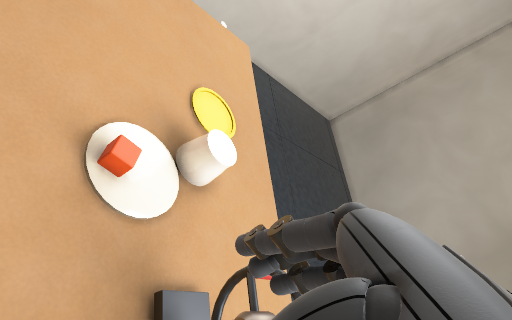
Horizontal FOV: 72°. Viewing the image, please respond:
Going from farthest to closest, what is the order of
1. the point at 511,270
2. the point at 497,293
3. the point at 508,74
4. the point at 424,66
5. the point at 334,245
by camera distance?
the point at 424,66
the point at 508,74
the point at 511,270
the point at 334,245
the point at 497,293

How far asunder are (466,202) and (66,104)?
107.06 inches

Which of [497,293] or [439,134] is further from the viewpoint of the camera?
[439,134]

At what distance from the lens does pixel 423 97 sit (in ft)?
9.70

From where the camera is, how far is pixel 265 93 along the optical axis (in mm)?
2645

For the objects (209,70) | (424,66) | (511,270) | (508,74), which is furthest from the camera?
(424,66)

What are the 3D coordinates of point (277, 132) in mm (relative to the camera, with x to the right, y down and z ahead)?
(154, -197, 2527)

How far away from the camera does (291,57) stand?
2.71 m

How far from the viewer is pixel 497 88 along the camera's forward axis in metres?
2.61

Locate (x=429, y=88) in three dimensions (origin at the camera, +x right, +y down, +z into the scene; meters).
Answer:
(1.453, -0.599, 2.948)

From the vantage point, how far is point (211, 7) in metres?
2.24

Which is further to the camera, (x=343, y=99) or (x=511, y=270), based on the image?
(x=343, y=99)

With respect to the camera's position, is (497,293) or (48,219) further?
(48,219)

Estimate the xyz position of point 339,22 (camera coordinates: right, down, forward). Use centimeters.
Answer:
(58.8, -96.8, 247.8)

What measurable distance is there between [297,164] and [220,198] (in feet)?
6.45

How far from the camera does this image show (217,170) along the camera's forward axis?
1.870ft

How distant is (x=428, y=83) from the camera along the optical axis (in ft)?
9.73

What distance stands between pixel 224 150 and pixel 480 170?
2.55 meters

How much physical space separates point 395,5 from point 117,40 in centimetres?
233.7

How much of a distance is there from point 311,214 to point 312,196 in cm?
17.0

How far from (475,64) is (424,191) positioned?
1.08 meters

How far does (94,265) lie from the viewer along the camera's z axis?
16.07 inches

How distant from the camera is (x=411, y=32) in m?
2.65
